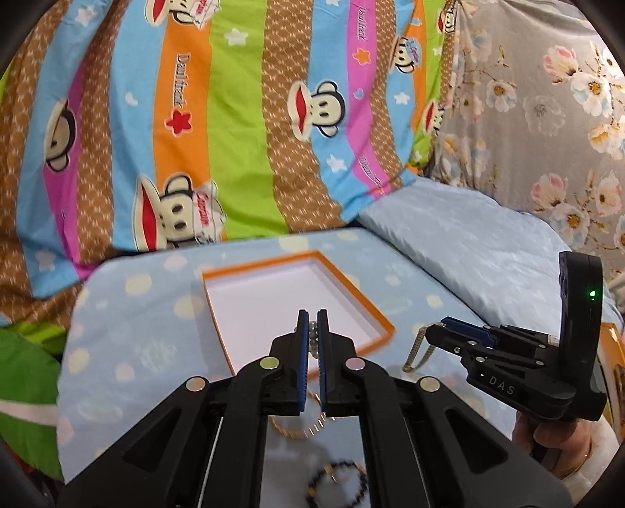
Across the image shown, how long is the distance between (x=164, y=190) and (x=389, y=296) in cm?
48.4

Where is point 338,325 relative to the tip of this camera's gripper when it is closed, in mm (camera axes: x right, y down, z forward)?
(37, 67, 198)

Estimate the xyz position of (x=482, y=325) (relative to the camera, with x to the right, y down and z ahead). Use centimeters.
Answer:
(30.9, 13.1, 34.3)

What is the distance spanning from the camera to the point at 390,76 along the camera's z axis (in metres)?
0.73

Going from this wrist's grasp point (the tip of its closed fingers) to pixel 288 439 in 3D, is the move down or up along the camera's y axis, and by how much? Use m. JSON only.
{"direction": "down", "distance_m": 0.150}

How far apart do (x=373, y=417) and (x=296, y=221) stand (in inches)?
20.51

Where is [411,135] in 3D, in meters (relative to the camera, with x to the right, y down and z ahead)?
(0.397, -0.473, 0.825)

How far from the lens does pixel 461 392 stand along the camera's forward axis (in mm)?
235

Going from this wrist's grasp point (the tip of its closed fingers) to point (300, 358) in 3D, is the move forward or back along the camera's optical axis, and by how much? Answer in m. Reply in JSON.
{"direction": "back", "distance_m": 0.055}

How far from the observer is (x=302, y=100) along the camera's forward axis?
0.58 meters

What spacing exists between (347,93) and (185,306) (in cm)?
72.8

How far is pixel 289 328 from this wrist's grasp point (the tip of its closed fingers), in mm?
197

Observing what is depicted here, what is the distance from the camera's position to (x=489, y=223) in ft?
2.34

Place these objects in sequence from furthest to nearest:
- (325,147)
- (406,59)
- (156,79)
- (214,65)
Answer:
(406,59) → (325,147) → (214,65) → (156,79)

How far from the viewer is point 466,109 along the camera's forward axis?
2.778ft

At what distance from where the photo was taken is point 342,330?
12.68 inches

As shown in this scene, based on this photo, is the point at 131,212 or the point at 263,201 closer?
the point at 131,212

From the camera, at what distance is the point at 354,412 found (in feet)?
0.19

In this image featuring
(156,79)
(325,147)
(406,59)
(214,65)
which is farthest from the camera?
(406,59)

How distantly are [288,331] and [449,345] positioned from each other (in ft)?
0.68

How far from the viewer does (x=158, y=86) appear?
0.36m

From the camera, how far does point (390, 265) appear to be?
475 mm

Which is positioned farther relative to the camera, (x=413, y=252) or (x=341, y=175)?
(x=341, y=175)

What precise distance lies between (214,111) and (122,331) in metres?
0.50

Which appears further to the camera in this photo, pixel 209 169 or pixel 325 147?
pixel 325 147

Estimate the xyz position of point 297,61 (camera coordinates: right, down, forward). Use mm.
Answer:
(-43, -544, 522)

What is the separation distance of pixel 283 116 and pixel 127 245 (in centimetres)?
49.4
